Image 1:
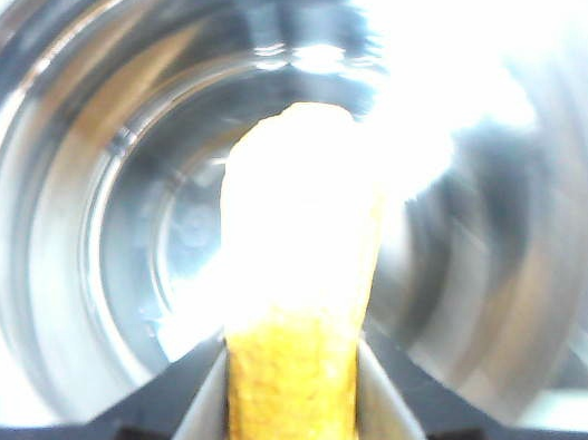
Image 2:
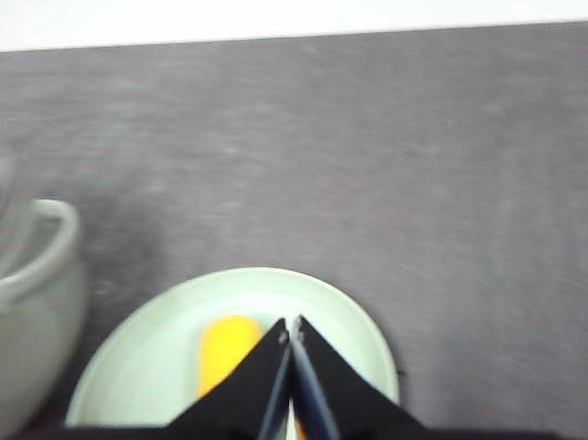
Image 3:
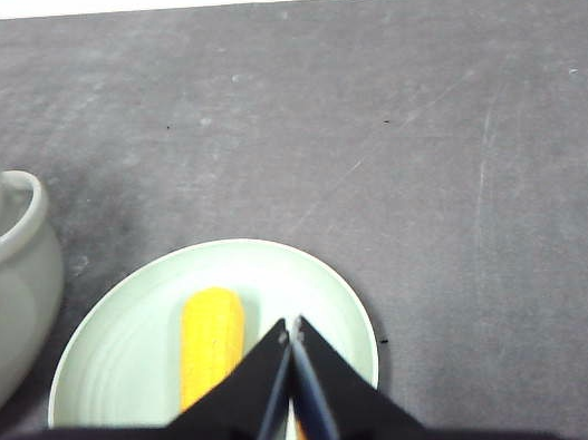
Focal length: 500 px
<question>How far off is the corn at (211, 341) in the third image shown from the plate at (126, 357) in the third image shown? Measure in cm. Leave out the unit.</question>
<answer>7.8</answer>
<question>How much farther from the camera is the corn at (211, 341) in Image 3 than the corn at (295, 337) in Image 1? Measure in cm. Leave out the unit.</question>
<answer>19.3</answer>
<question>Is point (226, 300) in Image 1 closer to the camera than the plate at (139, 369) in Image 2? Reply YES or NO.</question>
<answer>YES.</answer>
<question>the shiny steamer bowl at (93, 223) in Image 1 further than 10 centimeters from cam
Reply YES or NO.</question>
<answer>YES.</answer>
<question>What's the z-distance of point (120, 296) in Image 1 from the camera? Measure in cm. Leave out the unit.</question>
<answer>26.2</answer>
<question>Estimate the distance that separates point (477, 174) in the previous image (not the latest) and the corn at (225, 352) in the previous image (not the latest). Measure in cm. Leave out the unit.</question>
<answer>29.1</answer>
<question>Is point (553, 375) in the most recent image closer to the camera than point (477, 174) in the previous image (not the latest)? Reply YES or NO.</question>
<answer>YES.</answer>
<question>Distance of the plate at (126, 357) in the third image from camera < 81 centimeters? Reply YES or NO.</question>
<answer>YES.</answer>
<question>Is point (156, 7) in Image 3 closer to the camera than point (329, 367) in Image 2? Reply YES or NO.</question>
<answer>NO.</answer>
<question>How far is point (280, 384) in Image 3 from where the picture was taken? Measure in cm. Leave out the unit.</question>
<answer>10.0</answer>
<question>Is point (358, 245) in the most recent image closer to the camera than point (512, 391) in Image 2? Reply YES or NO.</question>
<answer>NO.</answer>
